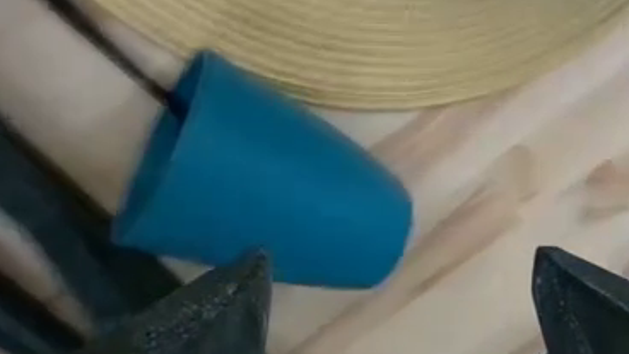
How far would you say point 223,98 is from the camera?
0.608 ft

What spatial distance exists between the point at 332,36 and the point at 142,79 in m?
0.082

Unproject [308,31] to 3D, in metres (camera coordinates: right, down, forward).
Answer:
(-0.002, -0.062, 0.237)

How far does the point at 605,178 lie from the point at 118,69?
253 millimetres

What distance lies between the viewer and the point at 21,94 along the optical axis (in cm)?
23.3

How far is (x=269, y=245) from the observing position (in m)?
0.203

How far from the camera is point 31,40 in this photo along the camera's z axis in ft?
0.737

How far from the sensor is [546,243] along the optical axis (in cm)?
30.5

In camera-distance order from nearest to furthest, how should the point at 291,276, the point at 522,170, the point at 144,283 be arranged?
the point at 291,276 → the point at 144,283 → the point at 522,170

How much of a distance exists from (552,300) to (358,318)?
218mm

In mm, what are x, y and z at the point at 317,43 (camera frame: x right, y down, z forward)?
(1, -58, 240)

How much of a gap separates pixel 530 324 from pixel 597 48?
0.166 metres

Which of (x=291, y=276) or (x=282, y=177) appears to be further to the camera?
(x=291, y=276)

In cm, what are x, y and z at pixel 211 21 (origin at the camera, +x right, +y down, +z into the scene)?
(-4.2, -6.4, 23.0)

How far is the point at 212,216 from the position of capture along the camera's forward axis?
0.187 meters

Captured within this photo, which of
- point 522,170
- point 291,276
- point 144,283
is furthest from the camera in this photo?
point 522,170

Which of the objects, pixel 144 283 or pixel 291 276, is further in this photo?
pixel 144 283

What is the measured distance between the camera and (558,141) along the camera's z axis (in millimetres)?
280

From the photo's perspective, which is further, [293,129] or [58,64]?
[58,64]

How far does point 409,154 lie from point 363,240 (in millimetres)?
68

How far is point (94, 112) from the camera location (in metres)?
0.240

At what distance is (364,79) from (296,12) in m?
0.043

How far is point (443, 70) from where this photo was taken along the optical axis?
25.3 cm
